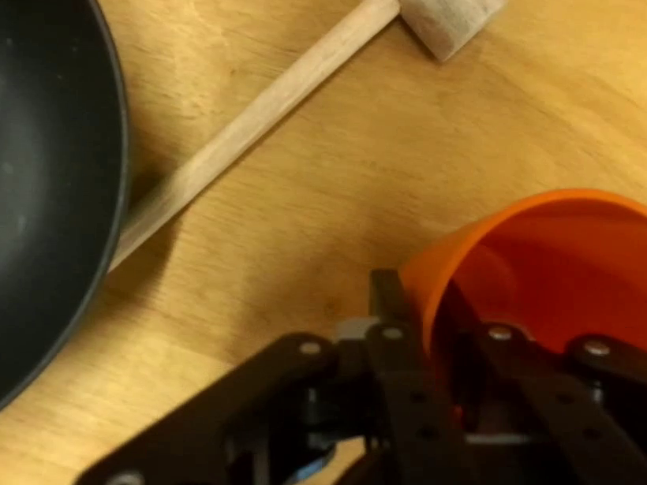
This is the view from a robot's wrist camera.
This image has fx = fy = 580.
1. Which one is closer up, the spot at pixel x=290, y=7 or the spot at pixel x=71, y=9?
spot at pixel x=71, y=9
2. What's the camera depth reading for the spot at pixel x=172, y=84 (millimeters)? No need to be exact.
212
3. Find the depth of the spot at pixel x=221, y=28. Answer in millimeters. No need to be exact.
215
